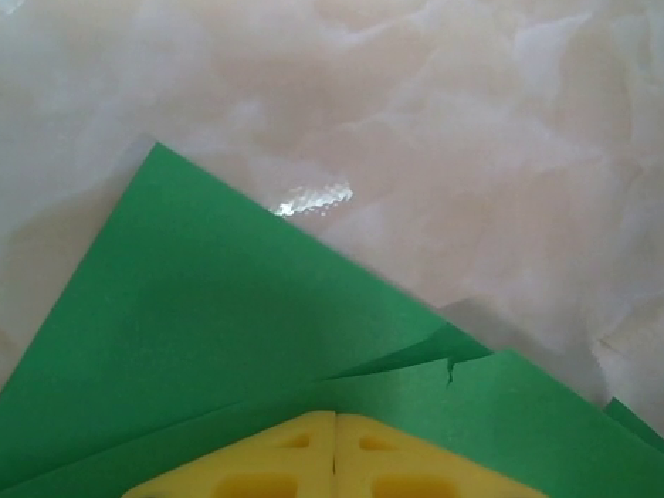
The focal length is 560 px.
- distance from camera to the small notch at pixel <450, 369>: 10.3 cm.
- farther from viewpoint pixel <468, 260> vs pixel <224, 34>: Pixel <468, 260>.
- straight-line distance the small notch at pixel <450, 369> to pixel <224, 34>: 6.9 cm.
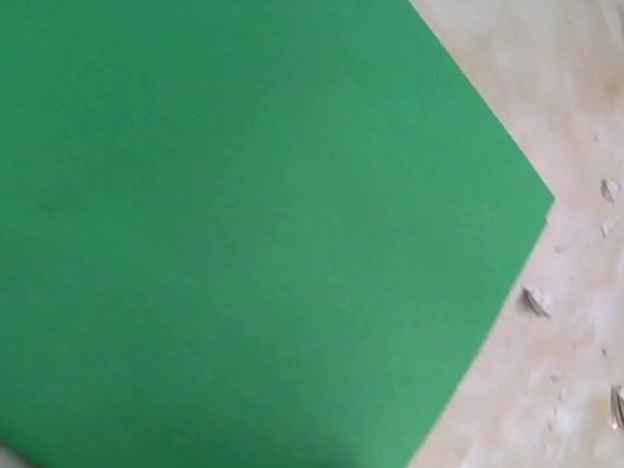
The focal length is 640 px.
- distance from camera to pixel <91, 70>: 8.9 cm.
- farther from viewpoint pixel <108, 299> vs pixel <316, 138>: Pixel <316, 138>.
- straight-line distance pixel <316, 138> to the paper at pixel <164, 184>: 2.8 cm.
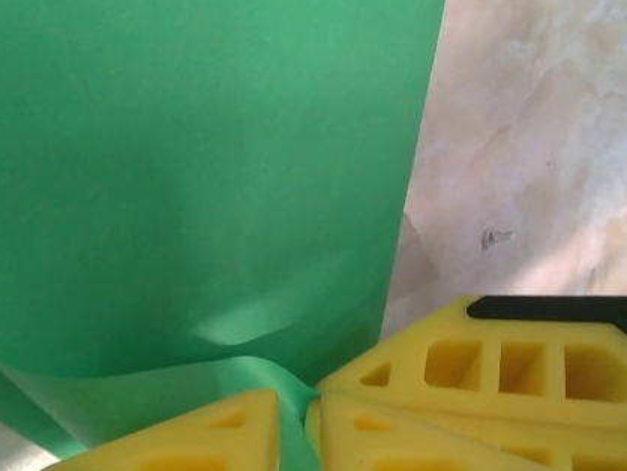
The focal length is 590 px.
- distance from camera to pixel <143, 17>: 8.5 cm.
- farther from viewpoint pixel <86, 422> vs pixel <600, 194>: Pixel <600, 194>.
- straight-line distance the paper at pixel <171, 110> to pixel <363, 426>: 5.5 cm.
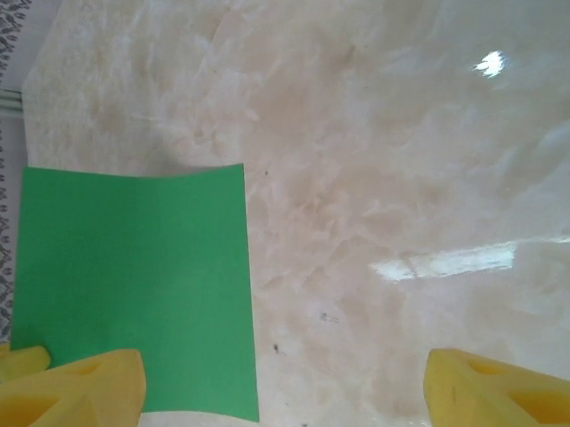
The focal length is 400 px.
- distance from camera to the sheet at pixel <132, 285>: 30.3 cm.
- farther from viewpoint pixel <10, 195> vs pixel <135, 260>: Pixel <10, 195>.
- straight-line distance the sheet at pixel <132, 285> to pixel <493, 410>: 28.4 cm.
